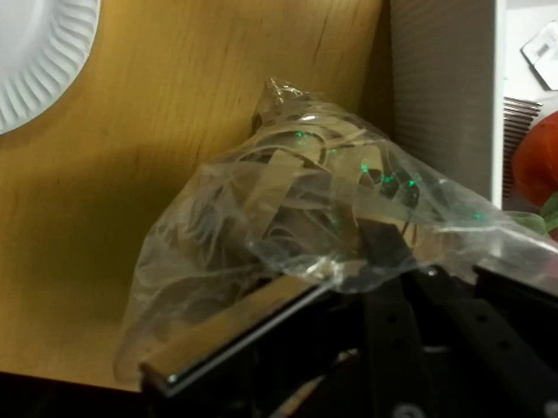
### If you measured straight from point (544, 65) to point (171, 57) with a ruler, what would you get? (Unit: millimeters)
287 millimeters

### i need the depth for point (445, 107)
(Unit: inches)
8.8 inches

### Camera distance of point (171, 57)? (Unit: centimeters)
31.0 centimeters

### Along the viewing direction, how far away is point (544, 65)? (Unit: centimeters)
32.5 centimeters

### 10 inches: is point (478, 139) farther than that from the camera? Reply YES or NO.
NO

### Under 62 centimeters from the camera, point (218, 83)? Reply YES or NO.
YES

